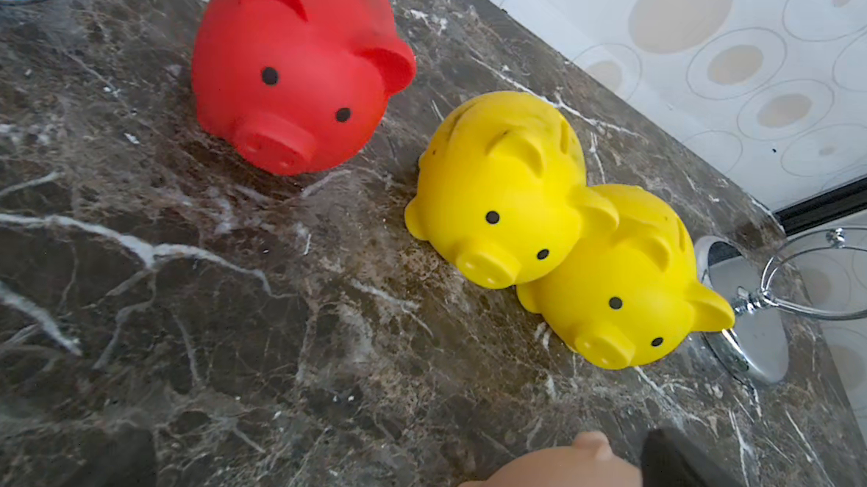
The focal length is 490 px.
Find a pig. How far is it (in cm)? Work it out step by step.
Location: (505, 204)
Edge pixels: (447, 116), (552, 269)
Span in the image = √((552 − 447)² + (269 − 116)²) = 186 px
True span ≈ 10.4 cm
Depth = focal length × true span ÷ span in the image = 490 × 10.4 ÷ 186 = 27.4 cm
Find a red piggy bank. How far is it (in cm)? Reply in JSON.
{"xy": [304, 60], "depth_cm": 21.3}
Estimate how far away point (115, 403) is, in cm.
20.0
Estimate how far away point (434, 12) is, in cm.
45.9
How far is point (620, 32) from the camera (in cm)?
59.4
